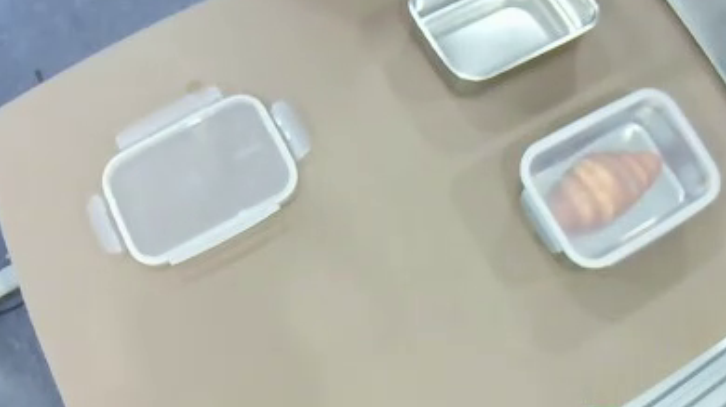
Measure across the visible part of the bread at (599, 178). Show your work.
Real size ~ 6.6 cm
Edges: (583, 158), (625, 210)
Size in the image = sqrt((625 - 583)**2 + (210 - 158)**2) = 67 px
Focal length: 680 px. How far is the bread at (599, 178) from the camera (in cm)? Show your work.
Distance = focal length * real size / size in the image = 680 * 6.6 / 67 = 67.0 cm
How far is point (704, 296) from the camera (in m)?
0.654
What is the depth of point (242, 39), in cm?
70.4
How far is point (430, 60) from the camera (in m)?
0.705
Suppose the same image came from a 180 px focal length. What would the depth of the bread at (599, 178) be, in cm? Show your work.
Distance = focal length * real size / size in the image = 180 * 6.6 / 67 = 17.7 cm
